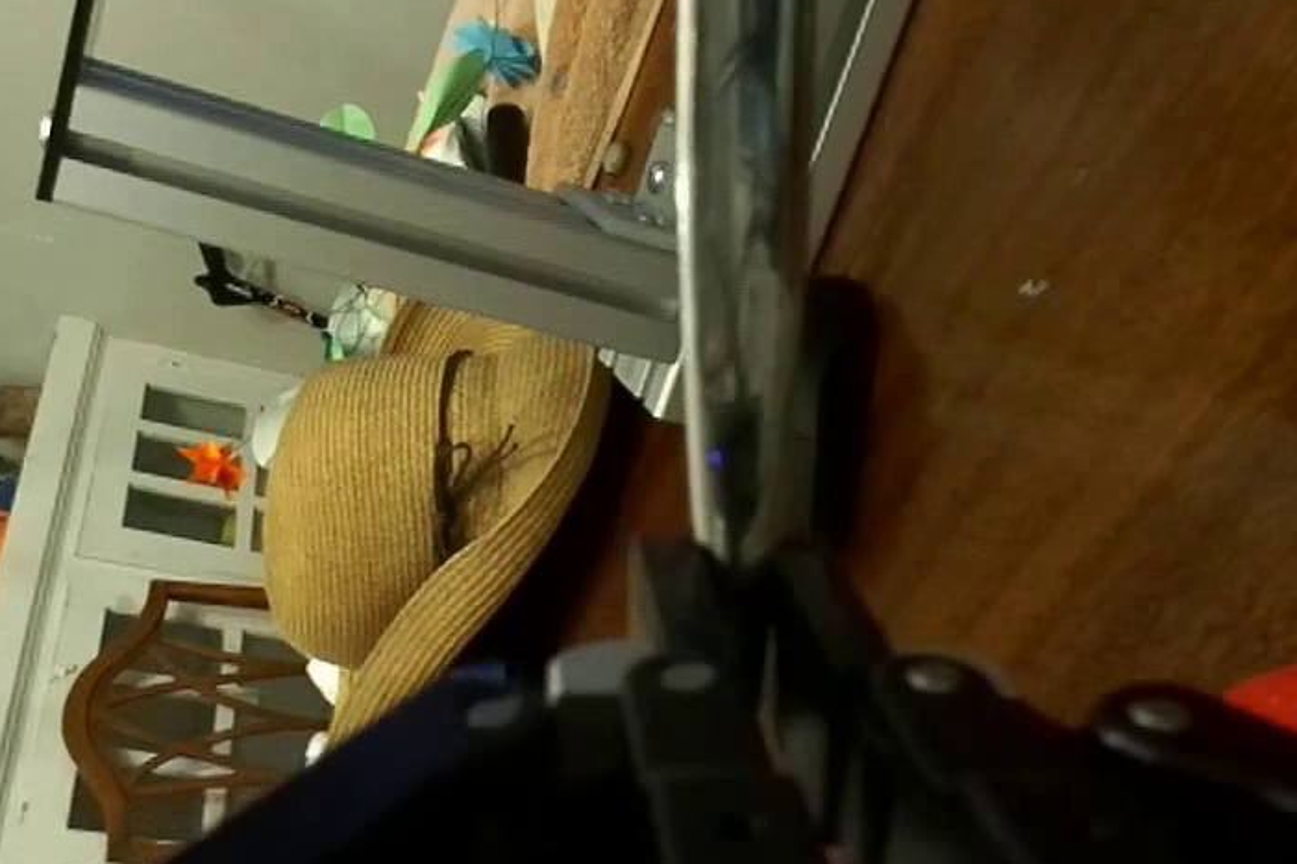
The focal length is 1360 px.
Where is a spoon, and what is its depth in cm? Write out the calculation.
Location: (746, 232)
Opposite edges: (676, 185), (803, 184)
Apparent span = sqrt((803 - 676)^2 + (185 - 184)^2) = 127 px
Actual span ≈ 1.3 cm
Distance from the camera = focal length * actual span / apparent span = 1360 * 1.3 / 127 = 13.9 cm
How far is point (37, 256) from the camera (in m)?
2.227
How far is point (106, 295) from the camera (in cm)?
229.5
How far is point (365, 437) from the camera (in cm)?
64.4
